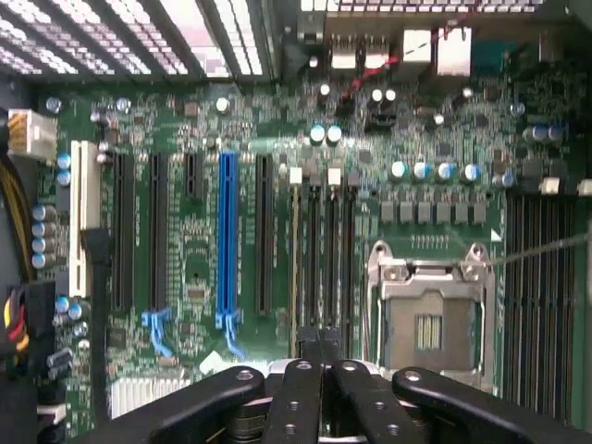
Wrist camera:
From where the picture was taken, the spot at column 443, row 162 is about 20.9 cm away.
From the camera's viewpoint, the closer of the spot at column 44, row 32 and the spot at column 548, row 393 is the spot at column 44, row 32.
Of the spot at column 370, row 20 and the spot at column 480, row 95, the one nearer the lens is the spot at column 370, row 20.
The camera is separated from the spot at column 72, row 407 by 21.4 cm.
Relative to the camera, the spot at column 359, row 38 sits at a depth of 19.2 cm.
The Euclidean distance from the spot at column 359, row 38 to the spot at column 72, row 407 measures 26.7 cm.
